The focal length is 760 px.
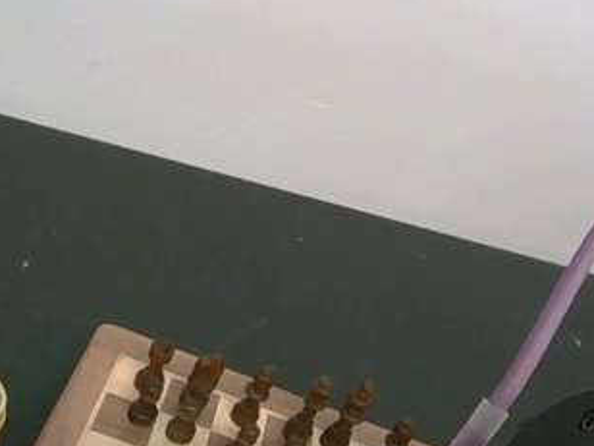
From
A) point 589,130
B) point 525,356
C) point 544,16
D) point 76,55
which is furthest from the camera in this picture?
point 589,130

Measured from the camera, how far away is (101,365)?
1.423 feet

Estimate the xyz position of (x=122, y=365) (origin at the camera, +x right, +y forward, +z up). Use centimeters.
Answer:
(-10.1, 44.0, -8.3)

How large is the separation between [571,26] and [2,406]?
61.7 centimetres

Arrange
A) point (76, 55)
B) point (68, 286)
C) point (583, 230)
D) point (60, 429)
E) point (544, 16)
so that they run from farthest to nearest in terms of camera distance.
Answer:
point (583, 230) > point (544, 16) > point (76, 55) > point (68, 286) > point (60, 429)

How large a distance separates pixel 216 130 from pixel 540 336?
531mm

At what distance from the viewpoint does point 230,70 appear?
2.310ft

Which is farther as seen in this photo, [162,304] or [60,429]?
[162,304]

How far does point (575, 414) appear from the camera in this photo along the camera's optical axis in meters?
0.170

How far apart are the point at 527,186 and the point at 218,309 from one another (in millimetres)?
430

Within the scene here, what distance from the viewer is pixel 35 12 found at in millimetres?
649

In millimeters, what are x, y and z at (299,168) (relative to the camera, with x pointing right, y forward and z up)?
(4, 774, 53)

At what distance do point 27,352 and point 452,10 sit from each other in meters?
0.477

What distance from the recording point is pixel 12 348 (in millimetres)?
450

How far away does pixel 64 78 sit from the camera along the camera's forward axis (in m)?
0.684

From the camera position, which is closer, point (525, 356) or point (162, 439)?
point (525, 356)

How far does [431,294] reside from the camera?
69.4 cm

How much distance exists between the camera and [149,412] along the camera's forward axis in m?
0.408

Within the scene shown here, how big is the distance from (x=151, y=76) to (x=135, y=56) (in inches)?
0.83

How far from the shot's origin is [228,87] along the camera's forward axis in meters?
0.714

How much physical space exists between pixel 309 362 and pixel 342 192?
0.289 meters

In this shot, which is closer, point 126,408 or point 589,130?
point 126,408

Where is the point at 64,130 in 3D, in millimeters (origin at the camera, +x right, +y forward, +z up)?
(-208, 700, 81)
